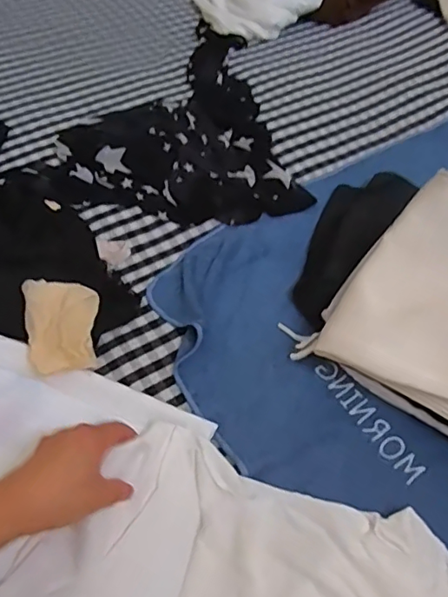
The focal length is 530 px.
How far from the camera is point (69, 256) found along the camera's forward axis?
0.674 meters

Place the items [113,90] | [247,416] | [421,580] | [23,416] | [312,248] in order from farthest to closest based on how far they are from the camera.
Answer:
1. [113,90]
2. [312,248]
3. [247,416]
4. [23,416]
5. [421,580]

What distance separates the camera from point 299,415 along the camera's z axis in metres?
0.591

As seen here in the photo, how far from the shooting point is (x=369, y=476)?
549mm

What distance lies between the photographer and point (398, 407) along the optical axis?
0.585 meters

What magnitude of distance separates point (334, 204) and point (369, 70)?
375 mm

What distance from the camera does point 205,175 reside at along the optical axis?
767 millimetres

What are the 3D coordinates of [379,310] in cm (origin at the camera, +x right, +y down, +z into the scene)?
(17.2, 1.3, 58.0)

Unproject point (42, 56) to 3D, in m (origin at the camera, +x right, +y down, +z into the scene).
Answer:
(-0.336, -0.450, 0.963)

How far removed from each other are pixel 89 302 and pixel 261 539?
0.308 meters

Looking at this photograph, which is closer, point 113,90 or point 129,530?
point 129,530

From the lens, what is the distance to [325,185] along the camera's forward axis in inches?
30.93

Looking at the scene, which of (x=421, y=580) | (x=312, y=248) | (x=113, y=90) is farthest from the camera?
(x=113, y=90)

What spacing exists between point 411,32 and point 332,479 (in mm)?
923

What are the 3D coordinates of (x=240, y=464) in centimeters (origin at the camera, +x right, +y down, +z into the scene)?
(1.7, 17.3, 55.7)

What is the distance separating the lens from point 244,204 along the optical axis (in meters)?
0.756

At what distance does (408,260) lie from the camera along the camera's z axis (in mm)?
589

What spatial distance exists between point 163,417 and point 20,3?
0.955 metres

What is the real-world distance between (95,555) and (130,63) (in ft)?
2.716

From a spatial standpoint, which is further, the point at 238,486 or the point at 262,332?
the point at 262,332

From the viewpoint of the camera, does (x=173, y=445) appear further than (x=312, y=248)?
No

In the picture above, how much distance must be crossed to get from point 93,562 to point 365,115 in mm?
772

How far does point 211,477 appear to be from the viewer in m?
0.526
